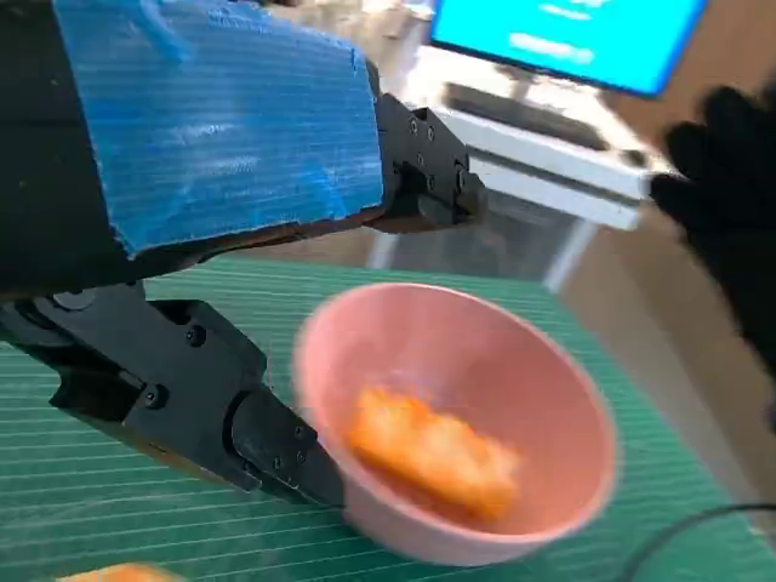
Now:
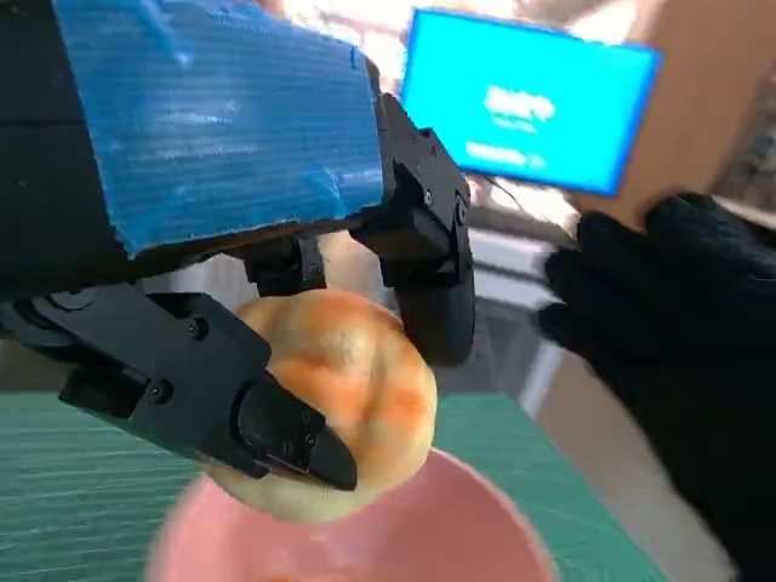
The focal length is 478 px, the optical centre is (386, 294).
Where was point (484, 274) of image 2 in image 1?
[516, 172]
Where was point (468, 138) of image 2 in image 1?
[511, 30]
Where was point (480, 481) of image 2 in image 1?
[540, 336]
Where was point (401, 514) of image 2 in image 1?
[467, 361]
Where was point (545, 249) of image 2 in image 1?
[580, 150]
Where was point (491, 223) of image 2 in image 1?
[525, 119]
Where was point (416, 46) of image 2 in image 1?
out of view
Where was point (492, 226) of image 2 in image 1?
[526, 123]
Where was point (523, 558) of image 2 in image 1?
[575, 395]
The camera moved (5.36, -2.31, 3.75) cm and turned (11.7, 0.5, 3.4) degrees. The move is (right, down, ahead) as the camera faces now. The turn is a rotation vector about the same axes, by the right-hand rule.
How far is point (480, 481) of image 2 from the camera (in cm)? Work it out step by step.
Same point in image 1: (540, 336)
Lens distortion: small
Corrected for the turn = (540, 336) rotated by (-11.7, -0.5, -3.4) degrees = (546, 428)
Disparity in x = 546 - 480 = 66 px
Pixels from centre = 546 - 386 = 160 px
Depth = (focal length * move right - pixels from centre * move ahead) / disparity = (478 * 5.36 - 160 * 3.75) / 66 = (2562.08 - 600) / 66 = 1962.08 / 66 = 29.7 cm
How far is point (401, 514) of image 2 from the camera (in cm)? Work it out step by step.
Same point in image 1: (467, 361)
Lens distortion: small
Corrected for the turn = (467, 361) rotated by (-11.7, -0.5, -3.4) degrees = (474, 460)
Disparity in x = 474 - 401 = 73 px
Pixels from centre = 474 - 386 = 88 px
Depth = (focal length * move right - pixels from centre * move ahead) / disparity = (478 * 5.36 - 88 * 3.75) / 73 = (2562.08 - 330) / 73 = 2232.08 / 73 = 30.6 cm
